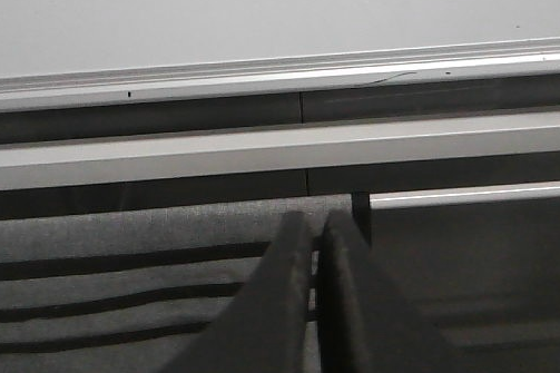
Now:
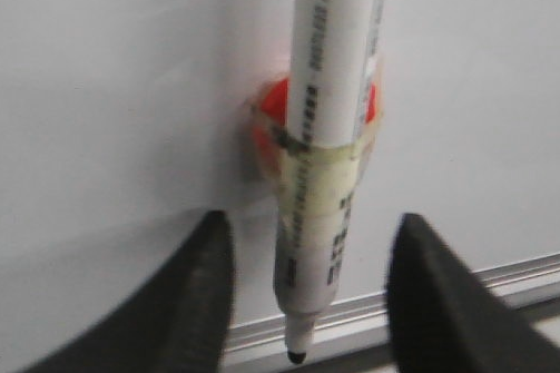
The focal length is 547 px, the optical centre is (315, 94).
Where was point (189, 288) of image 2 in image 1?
on the gripper
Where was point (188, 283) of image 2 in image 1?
on the gripper
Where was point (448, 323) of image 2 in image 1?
on the gripper
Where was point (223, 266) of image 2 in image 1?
on the gripper
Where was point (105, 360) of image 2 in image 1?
on the gripper
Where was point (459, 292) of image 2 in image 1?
on the gripper
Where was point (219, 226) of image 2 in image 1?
on the gripper
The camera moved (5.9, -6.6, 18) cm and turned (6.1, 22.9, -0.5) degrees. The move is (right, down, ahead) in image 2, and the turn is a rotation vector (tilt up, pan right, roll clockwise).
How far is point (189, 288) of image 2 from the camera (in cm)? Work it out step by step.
Match in image 1: it moves with the camera, so can't triangulate
Estimated depth ≈ 8.1 cm
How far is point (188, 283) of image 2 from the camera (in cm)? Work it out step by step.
Match in image 1: it moves with the camera, so can't triangulate
Estimated depth ≈ 8.2 cm
